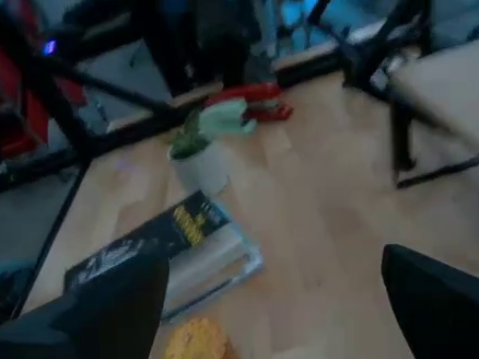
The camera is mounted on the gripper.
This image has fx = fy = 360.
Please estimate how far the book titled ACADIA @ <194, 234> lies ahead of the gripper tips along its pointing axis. approx. 254 mm
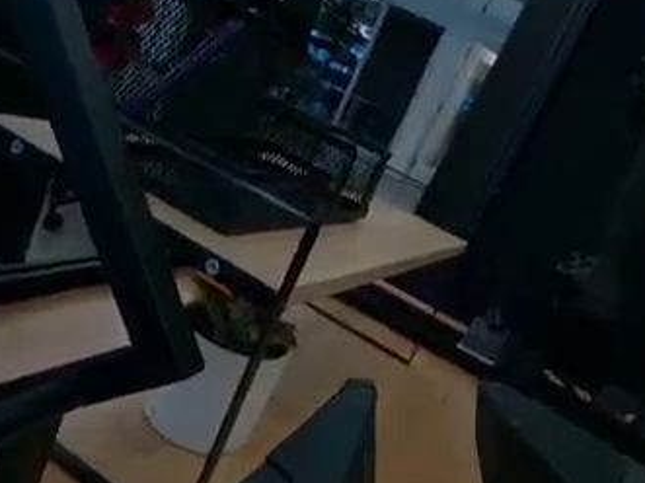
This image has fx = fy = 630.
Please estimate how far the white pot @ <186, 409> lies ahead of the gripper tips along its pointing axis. approx. 244 mm
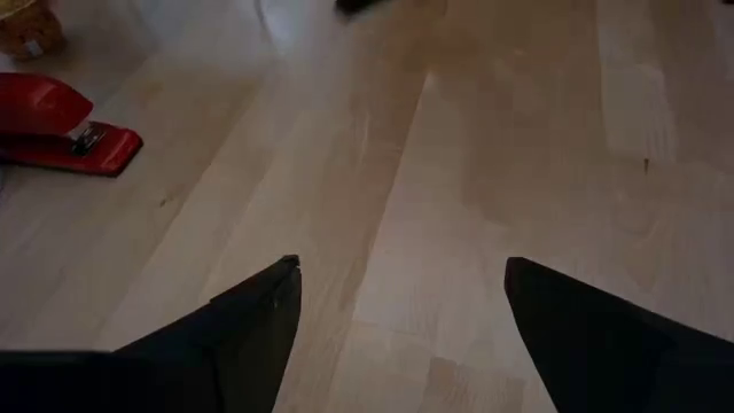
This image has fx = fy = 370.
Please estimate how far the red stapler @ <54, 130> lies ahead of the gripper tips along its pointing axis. approx. 143 mm
